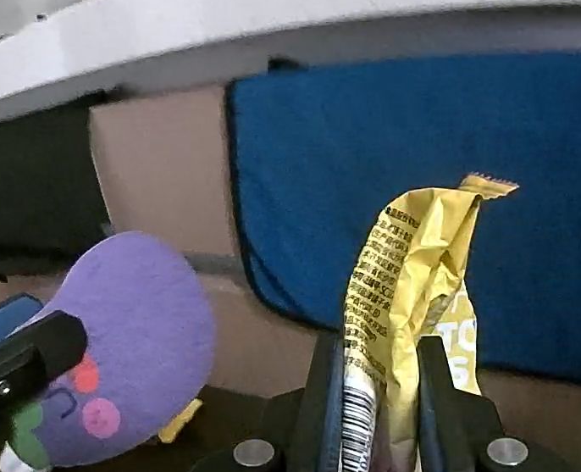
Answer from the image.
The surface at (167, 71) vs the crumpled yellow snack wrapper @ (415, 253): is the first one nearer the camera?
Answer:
No.
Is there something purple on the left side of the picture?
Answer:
Yes, there is a rounded purple object on the left.
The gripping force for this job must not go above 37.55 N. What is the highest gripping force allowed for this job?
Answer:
The highest gripping force allowed is 37.55 N.
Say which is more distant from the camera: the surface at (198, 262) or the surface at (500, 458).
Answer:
surface at (198, 262)
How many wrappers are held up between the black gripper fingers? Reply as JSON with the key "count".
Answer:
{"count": 1}
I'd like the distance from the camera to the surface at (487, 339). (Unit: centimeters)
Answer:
30.9
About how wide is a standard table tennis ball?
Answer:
A standard table tennis ball is about 40 mm in diameter.
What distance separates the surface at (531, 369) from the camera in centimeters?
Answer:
30.3
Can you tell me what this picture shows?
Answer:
A crumpled yellow wrapper is held between black gripper fingers, with a rounded purple object on the left and a large blue panel in the background.
